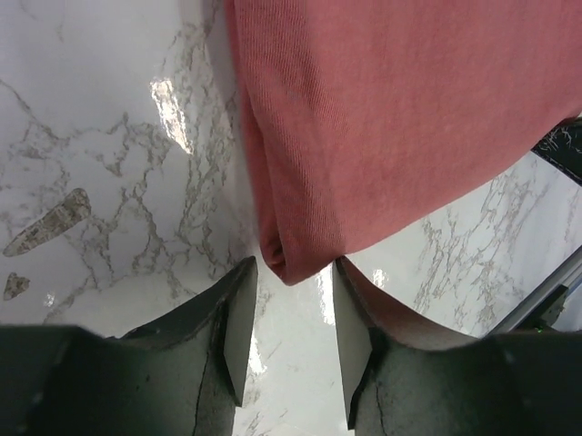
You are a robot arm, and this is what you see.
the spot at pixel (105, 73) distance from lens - 9.6cm.
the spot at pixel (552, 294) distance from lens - 48.1cm.
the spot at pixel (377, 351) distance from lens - 6.5cm.
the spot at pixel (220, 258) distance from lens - 14.2cm.
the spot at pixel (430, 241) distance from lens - 23.5cm.
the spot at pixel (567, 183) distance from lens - 35.2cm.
